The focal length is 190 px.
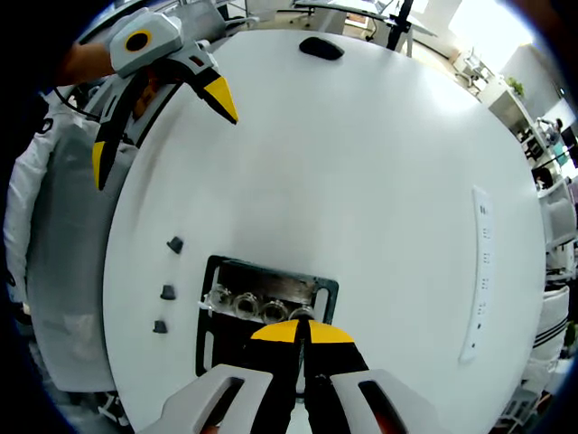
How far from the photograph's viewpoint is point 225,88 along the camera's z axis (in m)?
0.126

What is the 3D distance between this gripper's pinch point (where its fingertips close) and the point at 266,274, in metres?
0.046

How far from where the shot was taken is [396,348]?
0.583 feet

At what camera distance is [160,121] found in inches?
9.02

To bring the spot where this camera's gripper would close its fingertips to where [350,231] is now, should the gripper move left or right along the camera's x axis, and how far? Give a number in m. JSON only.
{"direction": "right", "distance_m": 0.054}

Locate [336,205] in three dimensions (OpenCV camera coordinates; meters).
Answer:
(0.043, -0.029, 0.208)

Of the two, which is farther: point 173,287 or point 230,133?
point 230,133

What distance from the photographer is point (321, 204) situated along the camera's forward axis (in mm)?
207

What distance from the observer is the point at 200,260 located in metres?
0.190

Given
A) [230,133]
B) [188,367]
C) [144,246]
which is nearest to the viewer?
[188,367]

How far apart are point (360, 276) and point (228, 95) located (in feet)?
0.723

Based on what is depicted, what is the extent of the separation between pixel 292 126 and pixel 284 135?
1.9 cm

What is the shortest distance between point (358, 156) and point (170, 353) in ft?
1.139

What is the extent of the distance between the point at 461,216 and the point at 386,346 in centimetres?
22.1

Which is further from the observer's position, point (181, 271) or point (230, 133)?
point (230, 133)

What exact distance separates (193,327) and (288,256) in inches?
5.43

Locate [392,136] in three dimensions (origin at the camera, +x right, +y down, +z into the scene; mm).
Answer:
(140, -140, 233)

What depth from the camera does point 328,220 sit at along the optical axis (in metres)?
0.204

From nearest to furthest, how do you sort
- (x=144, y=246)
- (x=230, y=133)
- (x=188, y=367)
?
(x=188, y=367)
(x=144, y=246)
(x=230, y=133)

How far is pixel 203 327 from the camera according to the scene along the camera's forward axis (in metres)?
0.172

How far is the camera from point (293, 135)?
22.4cm

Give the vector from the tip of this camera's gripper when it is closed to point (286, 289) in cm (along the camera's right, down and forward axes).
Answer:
(-1.2, -1.6, 2.0)

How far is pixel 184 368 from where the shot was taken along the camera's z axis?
0.530 ft

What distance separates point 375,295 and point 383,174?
0.148 m

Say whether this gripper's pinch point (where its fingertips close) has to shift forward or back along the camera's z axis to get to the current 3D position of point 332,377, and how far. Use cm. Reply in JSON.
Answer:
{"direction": "back", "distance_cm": 6.9}

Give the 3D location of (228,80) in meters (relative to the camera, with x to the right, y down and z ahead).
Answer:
(-0.125, -0.275, 0.250)
